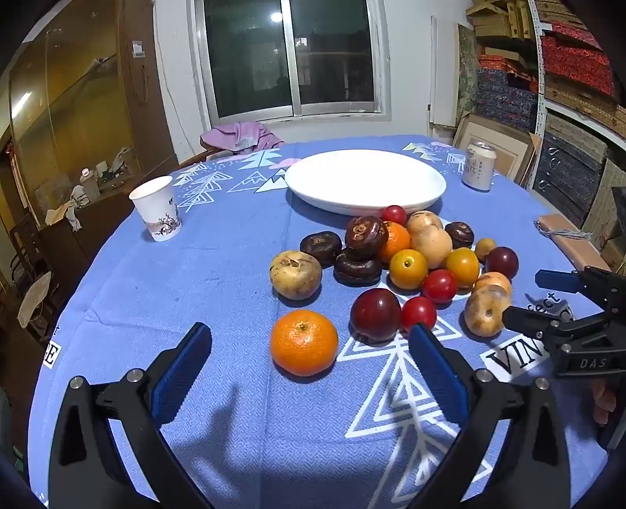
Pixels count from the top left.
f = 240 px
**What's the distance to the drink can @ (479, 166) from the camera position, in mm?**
around 343 mm

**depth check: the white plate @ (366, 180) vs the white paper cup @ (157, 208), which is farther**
the white plate

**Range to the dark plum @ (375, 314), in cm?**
around 16.2 cm

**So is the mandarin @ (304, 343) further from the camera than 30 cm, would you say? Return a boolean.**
false

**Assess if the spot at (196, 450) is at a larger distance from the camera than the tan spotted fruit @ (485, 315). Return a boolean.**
false

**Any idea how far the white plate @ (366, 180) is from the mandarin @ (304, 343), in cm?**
around 32.9 cm

